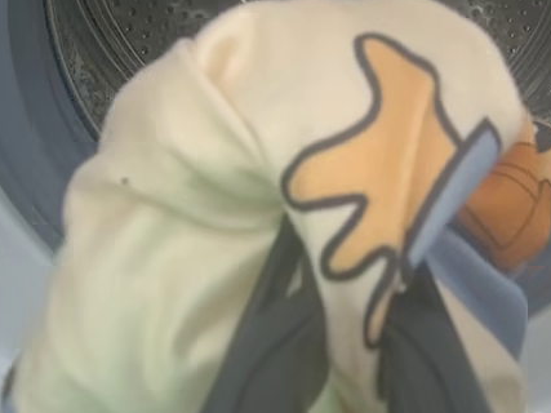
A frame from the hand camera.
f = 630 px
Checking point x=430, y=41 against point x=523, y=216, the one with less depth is point x=430, y=41.
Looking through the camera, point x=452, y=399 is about 6.6 cm away.
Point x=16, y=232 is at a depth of 31.5 cm.
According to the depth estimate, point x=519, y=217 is 11.8 cm from the camera.
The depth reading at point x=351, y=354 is 8.2 cm.
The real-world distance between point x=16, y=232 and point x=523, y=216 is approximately 25.8 cm.
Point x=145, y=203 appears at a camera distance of 10.1 cm.
